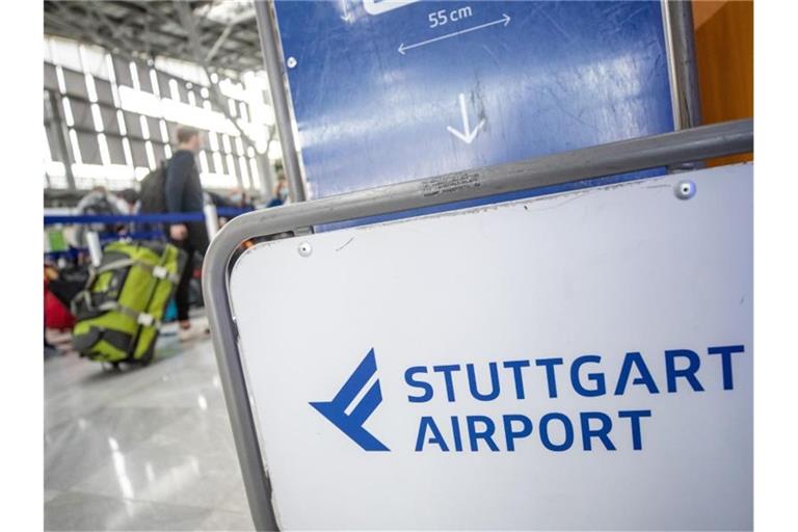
true length of the person walking at 191,231: 163cm
est. length of the rolling suitcase at 126,301: 89cm
direct distance the person walking at 191,231–the black backpack at 154,190: 43cm
